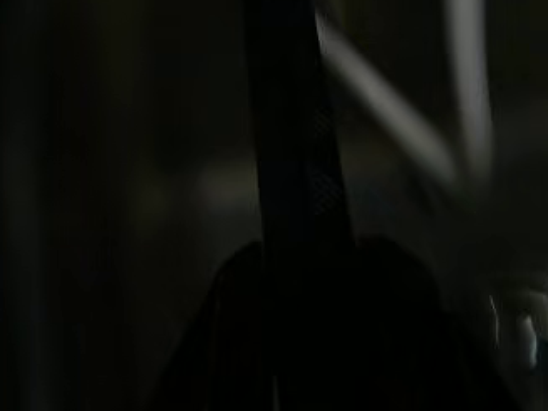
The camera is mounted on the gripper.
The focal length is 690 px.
(1) Checking: how far is the spot at (57, 19) from my camera right now?
Solution: 29.3 cm
(2) Given the spot at (475, 245) and the spot at (325, 140), return the one closer to the camera.
Solution: The spot at (325, 140)
(3) Distance of the spot at (518, 225) from the lens?
Solution: 41.2 cm
(4) Using depth, how far is the spot at (475, 245) from the spot at (523, 279)?
Solution: 3.3 cm
(5) I want to know how far the spot at (523, 279) is from the camera.
Solution: 39.6 cm
(6) The spot at (325, 140) to the spot at (518, 225), how far?
Solution: 33.0 cm
(7) Estimate the camera's range to the spot at (361, 244).
Solution: 10.4 cm
